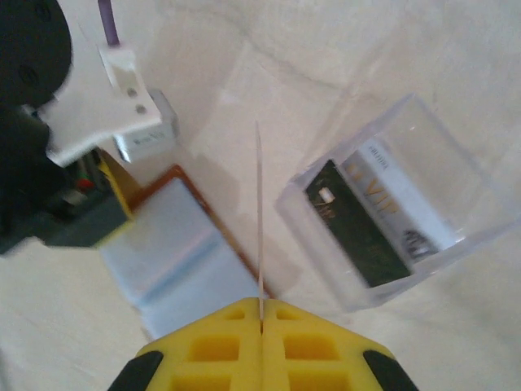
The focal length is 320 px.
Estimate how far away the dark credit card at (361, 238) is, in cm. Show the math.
Real span ≈ 9.0 cm
Edges: (317, 175), (391, 281)
Span in pixels = √((391 - 317)² + (281 - 175)²) = 129 px
Distance = focal length · real span / span in pixels = 320 · 9.0 / 129 = 22.3 cm
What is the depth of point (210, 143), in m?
0.295
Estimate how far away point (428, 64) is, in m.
0.278
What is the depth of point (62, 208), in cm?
19.4
